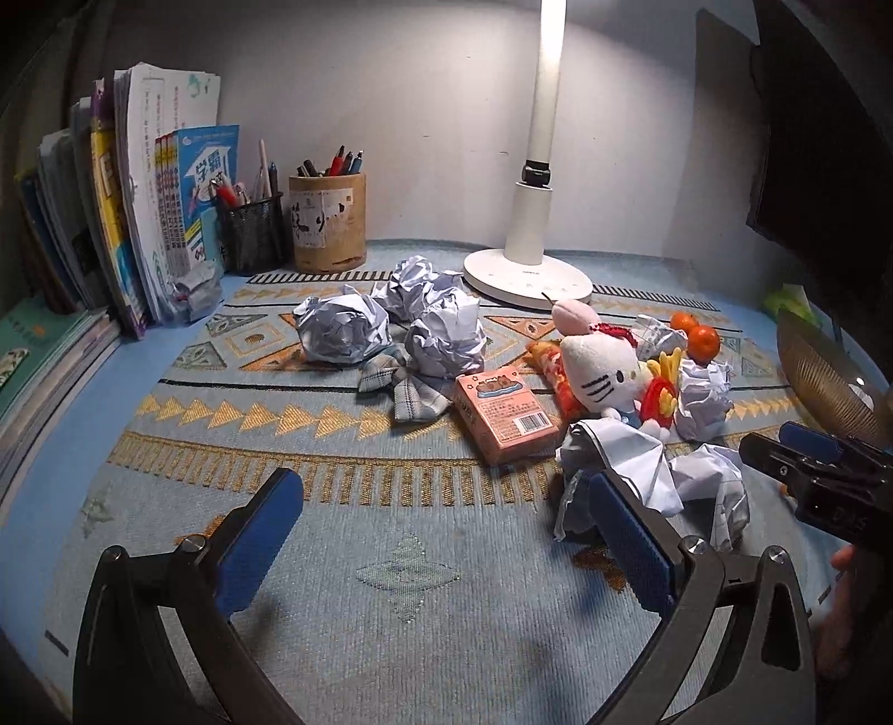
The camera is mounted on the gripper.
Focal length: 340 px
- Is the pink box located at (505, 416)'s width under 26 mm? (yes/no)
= no
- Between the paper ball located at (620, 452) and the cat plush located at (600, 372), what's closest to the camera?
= paper ball
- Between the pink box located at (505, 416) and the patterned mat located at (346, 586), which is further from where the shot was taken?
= pink box
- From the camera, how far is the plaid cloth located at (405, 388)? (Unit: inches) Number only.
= 8.3
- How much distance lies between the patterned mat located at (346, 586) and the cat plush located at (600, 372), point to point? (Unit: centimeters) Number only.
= 16.8
